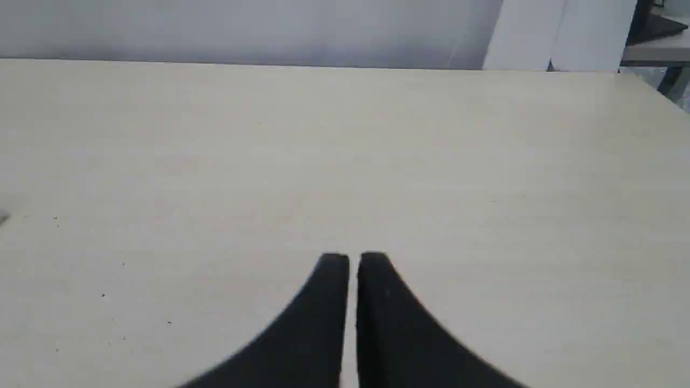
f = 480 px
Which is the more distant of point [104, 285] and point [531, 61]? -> point [531, 61]
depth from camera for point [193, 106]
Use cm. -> 54.8
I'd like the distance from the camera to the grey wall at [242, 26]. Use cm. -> 65.6
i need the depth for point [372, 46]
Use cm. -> 68.6
